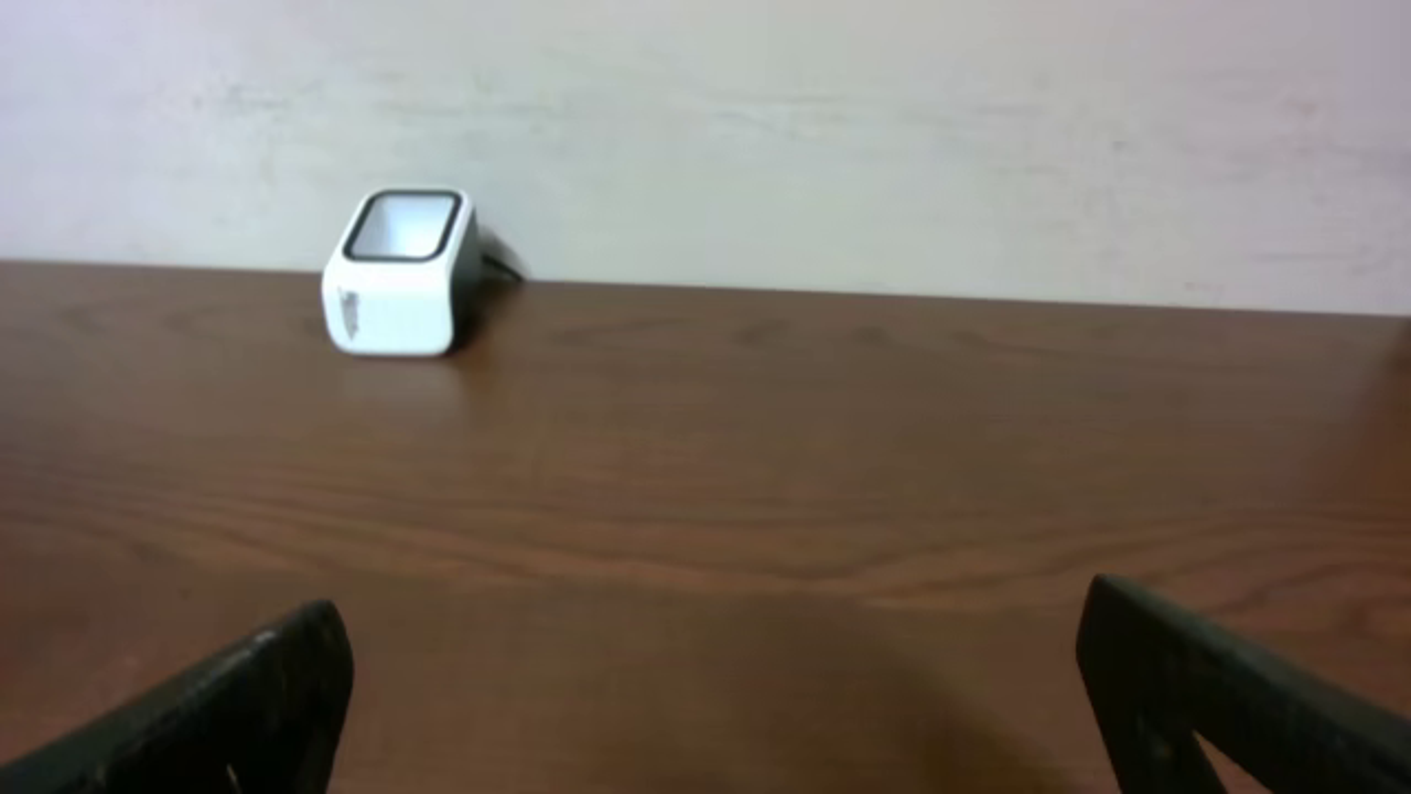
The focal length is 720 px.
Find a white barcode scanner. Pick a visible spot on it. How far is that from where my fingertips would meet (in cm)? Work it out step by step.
Where the fingertips would meet: pixel (697, 656), depth ≈ 9.5 cm
White barcode scanner: pixel (404, 261), depth ≈ 48.0 cm
Ahead = object depth - fingertip depth = 48.0 - 9.5 = 38.5 cm
Right of the fingertips ≈ -19.8 cm
Down from the fingertips ≈ -12.4 cm
Total distance = sqrt(ahead^2 + right^2 + down^2) = sqrt(38.5^2 + (-19.8)^2 + (-12.4)^2) = 45.0 cm
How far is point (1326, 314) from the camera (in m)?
0.590
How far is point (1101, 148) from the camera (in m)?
0.537
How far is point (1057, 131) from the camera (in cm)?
53.3
